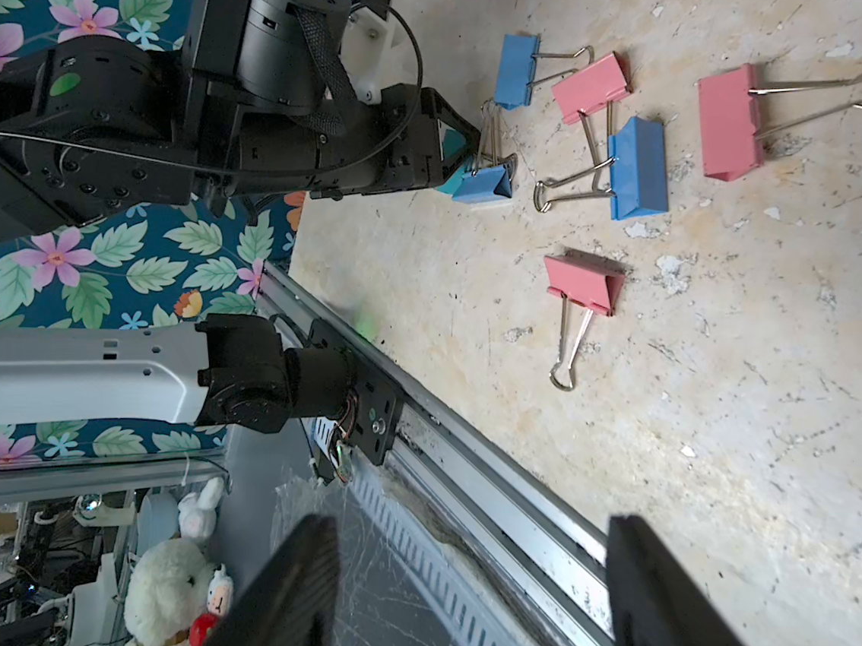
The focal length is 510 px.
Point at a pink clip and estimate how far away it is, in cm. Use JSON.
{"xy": [594, 87], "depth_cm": 32.8}
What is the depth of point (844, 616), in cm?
20.8
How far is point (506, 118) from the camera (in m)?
0.402
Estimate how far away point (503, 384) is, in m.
0.368
